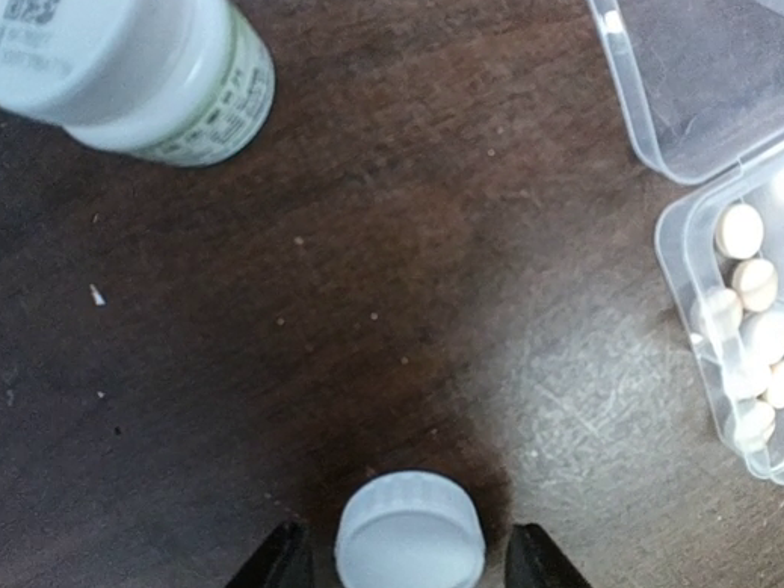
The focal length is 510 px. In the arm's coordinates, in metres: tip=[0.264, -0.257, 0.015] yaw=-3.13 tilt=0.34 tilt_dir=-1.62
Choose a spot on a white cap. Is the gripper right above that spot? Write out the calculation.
White cap: at (410, 550)
Going straight down, the gripper lands at: (410, 549)
Gap right in the picture: about -0.001 m
Gap up in the picture: about 0.003 m
Picture right, in the arm's axes = (cos(yaw), sin(yaw)) = (cos(-3.13), sin(-3.13)) = (-1.000, -0.012)
Picture up, in the arm's axes = (-sin(yaw), cos(yaw)) = (0.012, -1.000)
Move = gap right * picture right + gap up * picture up = -0.001 * (-1.000, -0.012) + 0.003 * (0.012, -1.000) = (0.001, -0.003) m
Target = tip + move = (0.264, -0.257) + (0.001, -0.003) = (0.265, -0.260) m
Length of the move = sqrt(0.001^2 + (-0.003)^2) = 0.003 m
Lined up (within 0.02 m)? 0.003 < 0.02, so yes
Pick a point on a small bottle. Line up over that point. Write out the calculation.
Small bottle: at (108, 37)
Going straight down, the gripper lands at: (410, 549)
Gap right in the picture: about -0.031 m
Gap up in the picture: about 0.080 m
Picture right, in the arm's axes = (cos(yaw), sin(yaw)) = (cos(-3.13), sin(-3.13)) = (-1.000, -0.012)
Picture up, in the arm's axes = (-sin(yaw), cos(yaw)) = (0.012, -1.000)
Move = gap right * picture right + gap up * picture up = -0.031 * (-1.000, -0.012) + 0.080 * (0.012, -1.000) = (0.032, -0.080) m
Target = tip + move = (0.264, -0.257) + (0.032, -0.080) = (0.296, -0.337) m
Length of the move = sqrt(0.032^2 + (-0.080)^2) = 0.086 m
Lined up before moving (within 0.02 m)? 0.086 >= 0.02, so no
